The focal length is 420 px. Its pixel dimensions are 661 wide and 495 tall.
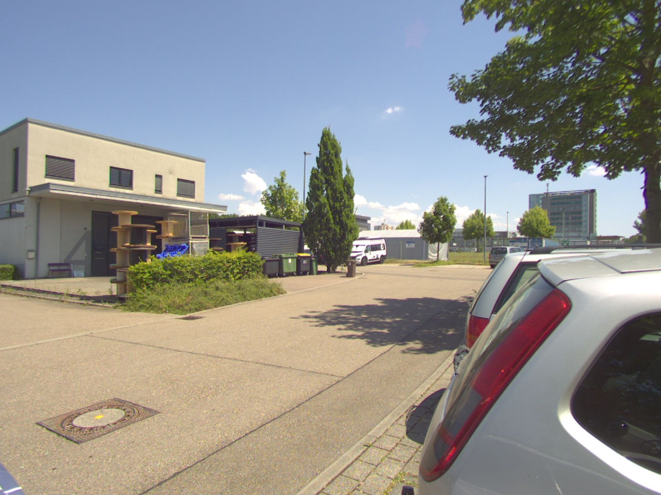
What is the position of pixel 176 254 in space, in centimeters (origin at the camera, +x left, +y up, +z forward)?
(514, -22, 1367)

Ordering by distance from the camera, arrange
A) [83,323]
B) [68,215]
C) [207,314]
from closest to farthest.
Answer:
[83,323], [207,314], [68,215]

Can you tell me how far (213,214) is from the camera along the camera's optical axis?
30874 mm

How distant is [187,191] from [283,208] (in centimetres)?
767

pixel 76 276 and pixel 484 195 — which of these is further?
pixel 484 195

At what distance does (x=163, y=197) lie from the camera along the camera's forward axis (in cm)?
3040

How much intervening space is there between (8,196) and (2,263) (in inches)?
165

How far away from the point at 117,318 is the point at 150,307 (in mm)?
1249

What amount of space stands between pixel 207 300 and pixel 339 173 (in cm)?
1719

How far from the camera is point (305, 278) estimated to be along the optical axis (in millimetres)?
23849

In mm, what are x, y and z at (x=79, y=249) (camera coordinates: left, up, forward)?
(15924, -118, 25570)

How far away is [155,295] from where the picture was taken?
11.5 meters

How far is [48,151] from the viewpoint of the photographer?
24.1 metres

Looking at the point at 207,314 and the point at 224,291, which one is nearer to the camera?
the point at 207,314

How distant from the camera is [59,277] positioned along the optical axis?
24.6 m

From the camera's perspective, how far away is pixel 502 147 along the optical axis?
10430 millimetres

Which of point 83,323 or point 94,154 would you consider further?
point 94,154

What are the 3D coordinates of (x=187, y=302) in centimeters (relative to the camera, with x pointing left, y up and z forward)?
(372, -138, 1065)

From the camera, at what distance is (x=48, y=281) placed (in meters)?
23.3

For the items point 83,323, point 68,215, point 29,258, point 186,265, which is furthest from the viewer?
point 68,215

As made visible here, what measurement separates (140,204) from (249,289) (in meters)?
16.1

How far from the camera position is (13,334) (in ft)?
25.5

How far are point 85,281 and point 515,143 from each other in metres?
23.4
